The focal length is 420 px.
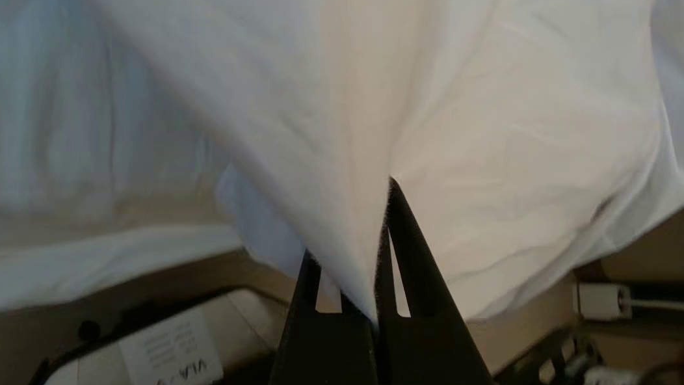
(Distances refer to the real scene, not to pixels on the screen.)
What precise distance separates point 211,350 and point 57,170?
14.59 inches

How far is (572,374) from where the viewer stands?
1.511ft

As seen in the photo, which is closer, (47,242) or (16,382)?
(47,242)

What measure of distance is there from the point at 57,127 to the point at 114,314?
0.543 m

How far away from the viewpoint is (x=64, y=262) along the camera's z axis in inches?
14.83

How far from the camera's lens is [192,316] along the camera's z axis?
0.523 meters

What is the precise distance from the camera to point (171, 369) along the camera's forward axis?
495mm

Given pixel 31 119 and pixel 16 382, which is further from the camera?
pixel 16 382

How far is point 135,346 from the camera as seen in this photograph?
47.9cm

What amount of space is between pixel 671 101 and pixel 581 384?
1.013 ft

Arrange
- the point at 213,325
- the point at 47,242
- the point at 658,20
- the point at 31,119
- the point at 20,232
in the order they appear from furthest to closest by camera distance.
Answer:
the point at 213,325
the point at 658,20
the point at 47,242
the point at 20,232
the point at 31,119

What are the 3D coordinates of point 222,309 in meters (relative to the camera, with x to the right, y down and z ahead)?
(-0.159, 0.155, 0.546)

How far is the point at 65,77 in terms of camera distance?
0.215 meters

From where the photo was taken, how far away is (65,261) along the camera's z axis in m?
0.378

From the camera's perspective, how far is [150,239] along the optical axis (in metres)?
0.418

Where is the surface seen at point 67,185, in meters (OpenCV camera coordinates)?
(-0.157, -0.004, 0.233)

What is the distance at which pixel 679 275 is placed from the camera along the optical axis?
1.284m

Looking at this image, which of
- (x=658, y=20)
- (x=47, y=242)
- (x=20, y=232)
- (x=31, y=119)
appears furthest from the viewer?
(x=658, y=20)

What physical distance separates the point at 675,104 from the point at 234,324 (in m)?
0.563

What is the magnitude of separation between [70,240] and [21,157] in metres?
0.163

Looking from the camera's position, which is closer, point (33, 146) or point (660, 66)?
point (33, 146)

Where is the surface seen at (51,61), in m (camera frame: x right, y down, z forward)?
(-0.149, -0.067, 0.209)

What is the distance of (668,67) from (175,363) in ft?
2.063
